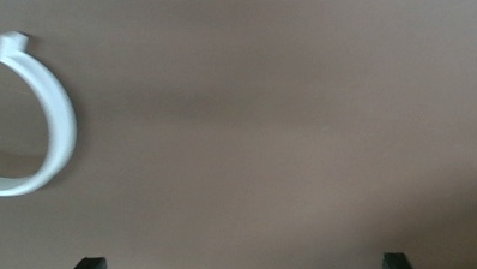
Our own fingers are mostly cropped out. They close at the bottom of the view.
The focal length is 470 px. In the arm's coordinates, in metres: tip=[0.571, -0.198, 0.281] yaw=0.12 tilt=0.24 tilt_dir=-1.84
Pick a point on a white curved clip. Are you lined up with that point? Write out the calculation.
White curved clip: pixel (61, 127)
Going straight down, the gripper lands at: (294, 62)
Offset right in the image ≈ -0.235 m
Offset up in the image ≈ -0.067 m
Image right, in the arm's axes = (cos(yaw), sin(yaw)) = (cos(0.12), sin(0.12)) = (0.993, 0.120)
Image up, in the arm's axes = (-sin(yaw), cos(yaw)) = (-0.120, 0.993)
Move = offset right · image right + offset up · image up = -0.235 · (0.993, 0.120) + (-0.067) · (-0.120, 0.993) = (-0.225, -0.095) m
Target = tip + move = (0.571, -0.198) + (-0.225, -0.095) = (0.346, -0.293) m
Distance to move = √((-0.225)² + (-0.095)²) = 0.244 m
Lined up (within 0.02 m)? 0.244 ≥ 0.02, so no
